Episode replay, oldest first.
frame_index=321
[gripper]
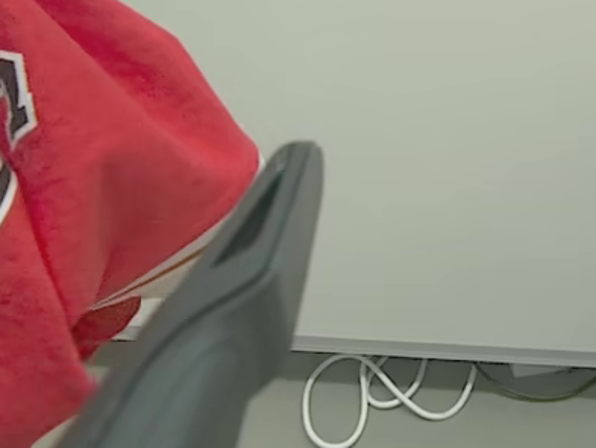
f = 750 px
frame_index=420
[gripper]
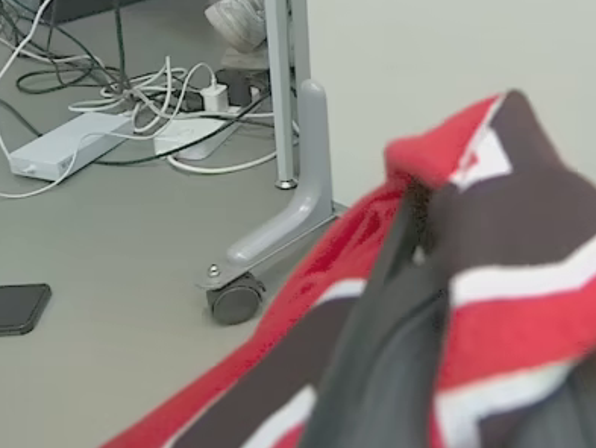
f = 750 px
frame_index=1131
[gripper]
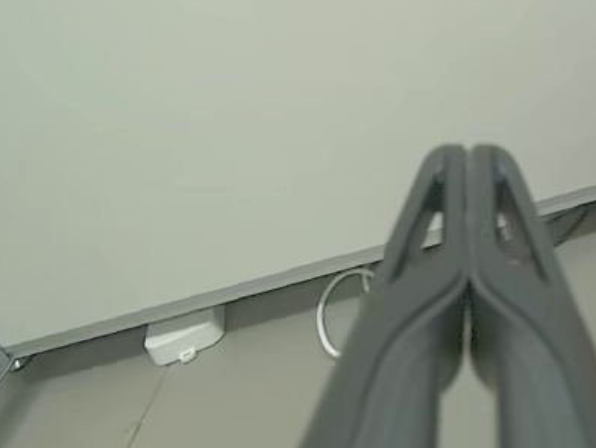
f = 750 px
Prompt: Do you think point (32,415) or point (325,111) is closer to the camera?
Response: point (325,111)

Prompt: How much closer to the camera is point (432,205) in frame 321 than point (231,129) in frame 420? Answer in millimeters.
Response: 622 mm

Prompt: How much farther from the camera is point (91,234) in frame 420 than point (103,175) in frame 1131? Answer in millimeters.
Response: 248 mm

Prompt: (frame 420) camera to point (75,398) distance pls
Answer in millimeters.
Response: 873 mm

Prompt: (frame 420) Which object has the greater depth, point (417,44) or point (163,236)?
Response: point (163,236)

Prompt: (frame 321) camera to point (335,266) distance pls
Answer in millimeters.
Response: 845 mm

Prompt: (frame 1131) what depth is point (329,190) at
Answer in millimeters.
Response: 849 mm

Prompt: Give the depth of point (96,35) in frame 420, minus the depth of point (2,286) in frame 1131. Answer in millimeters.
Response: 811 mm

